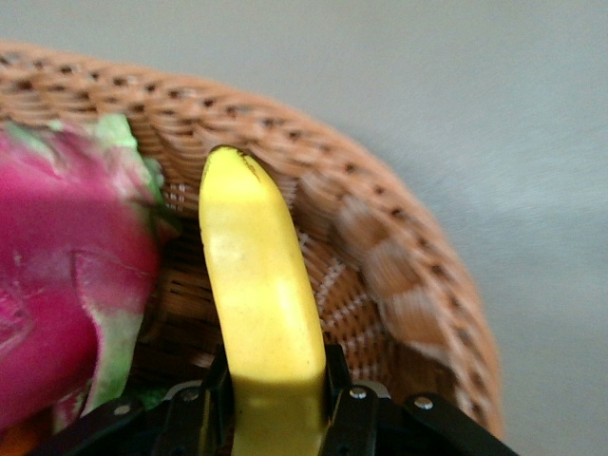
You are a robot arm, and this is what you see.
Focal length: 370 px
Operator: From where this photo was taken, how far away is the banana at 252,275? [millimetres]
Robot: 128 millimetres
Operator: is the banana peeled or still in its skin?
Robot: it's still in its skin.
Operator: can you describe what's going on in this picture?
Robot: a dark gripper is around a yellow banana at a woven wicker basket. a bright pink dragon fruit with green tips sits to the left, and the basket is on a plain grey surface.
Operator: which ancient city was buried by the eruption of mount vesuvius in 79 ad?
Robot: pompeii was buried by that eruption, along with nearby towns like herculaneum.
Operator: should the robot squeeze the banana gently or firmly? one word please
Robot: gently
